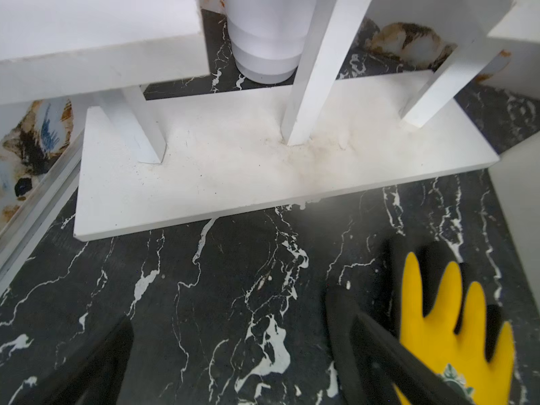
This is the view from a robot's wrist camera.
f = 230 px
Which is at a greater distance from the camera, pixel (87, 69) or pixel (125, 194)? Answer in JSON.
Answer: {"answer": "pixel (125, 194)"}
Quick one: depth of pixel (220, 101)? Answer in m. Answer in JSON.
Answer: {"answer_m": 0.267}
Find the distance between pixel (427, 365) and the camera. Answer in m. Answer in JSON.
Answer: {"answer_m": 0.178}
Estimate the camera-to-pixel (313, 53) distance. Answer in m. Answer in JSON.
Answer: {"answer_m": 0.171}
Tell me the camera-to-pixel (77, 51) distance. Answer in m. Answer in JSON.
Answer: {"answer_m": 0.073}
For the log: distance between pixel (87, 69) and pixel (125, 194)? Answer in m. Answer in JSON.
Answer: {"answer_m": 0.148}
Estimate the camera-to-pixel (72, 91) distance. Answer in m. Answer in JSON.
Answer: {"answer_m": 0.083}
